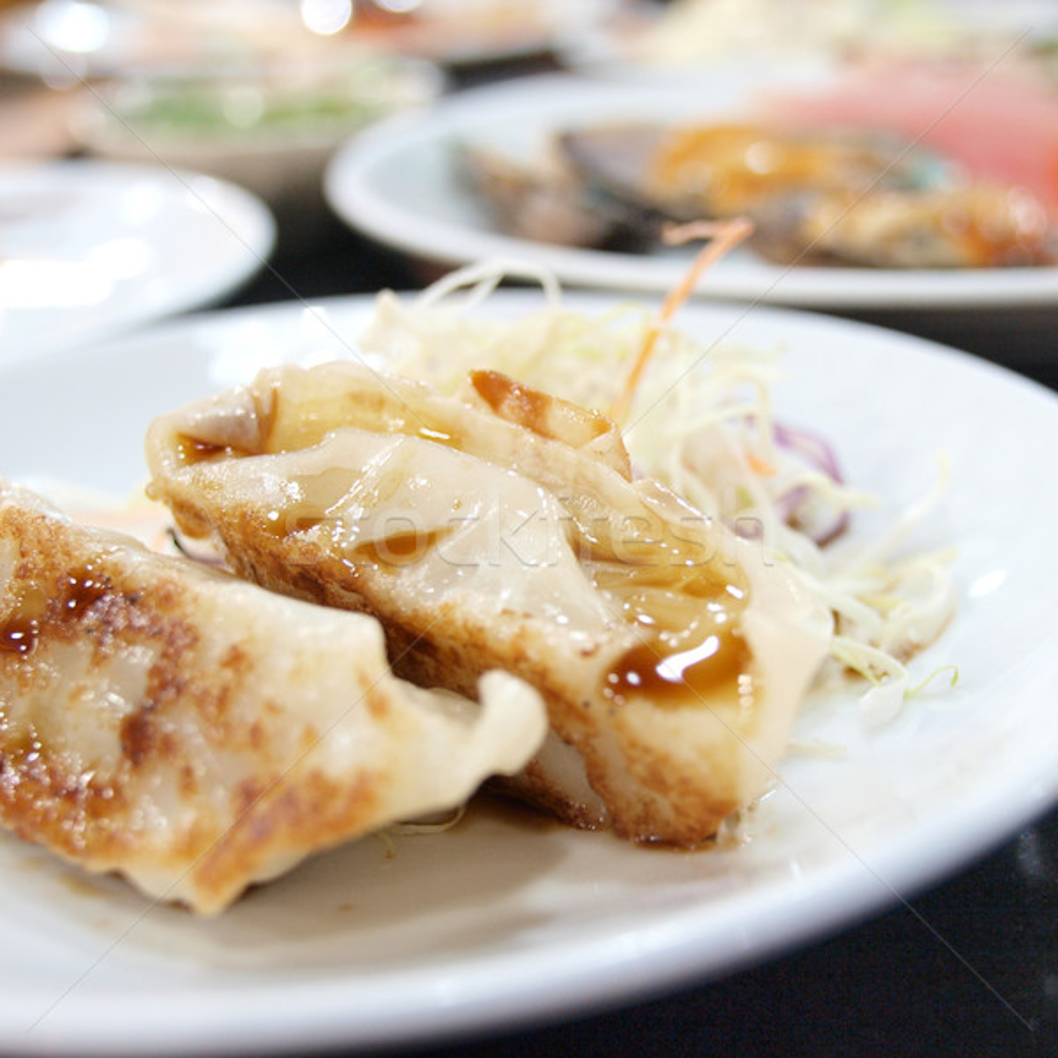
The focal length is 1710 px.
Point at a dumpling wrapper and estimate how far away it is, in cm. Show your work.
Location: (512, 573)
Opposite edges: (194, 404), (787, 732)
Span in the image = sqrt((787 - 194)**2 + (732 - 404)**2) = 678 px
Real span ~ 7.9 cm
Distance = focal length * real span / span in the image = 1710 * 7.9 / 678 = 19.9 cm
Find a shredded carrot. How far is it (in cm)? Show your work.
Location: (681, 291)
Opposite edges: (610, 417), (720, 221)
Span in the image = sqrt((720 - 610)**2 + (417 - 221)**2) = 225 px
Real span ~ 3.6 cm
Distance = focal length * real span / span in the image = 1710 * 3.6 / 225 = 27.4 cm
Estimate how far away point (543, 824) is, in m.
0.20
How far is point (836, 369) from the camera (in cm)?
29.1
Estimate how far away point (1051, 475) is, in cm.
24.1
